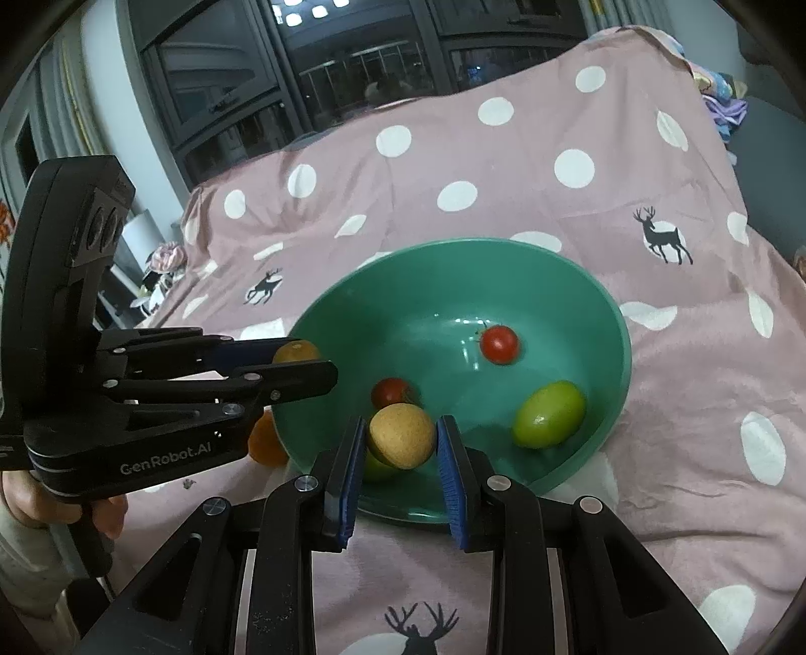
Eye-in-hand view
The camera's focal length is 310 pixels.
Numbering them 1 and 2 from the right in this photo, which gets number 1, the green fruit at <552, 412> or the tan round fruit at <401, 431>? Answer: the green fruit
A person stands in front of the camera, facing it. Which of their hands, left or right, is nearer to the green fruit at <552, 412>? Answer: left
